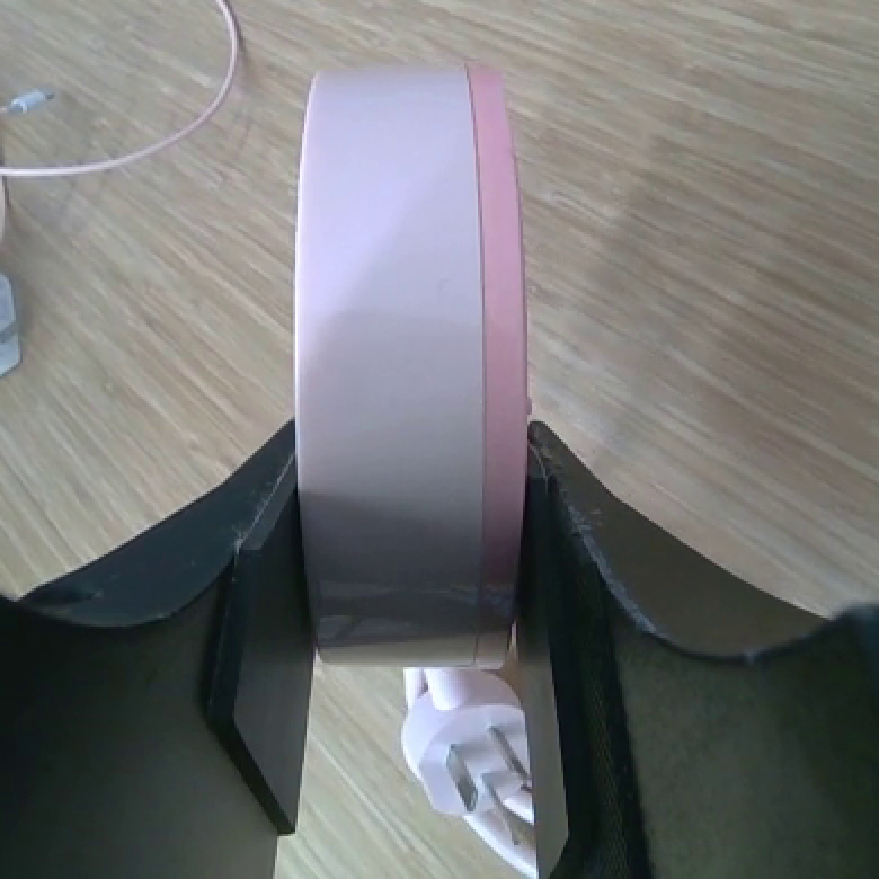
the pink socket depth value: 0.106m
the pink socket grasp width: 0.027m
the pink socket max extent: 0.082m
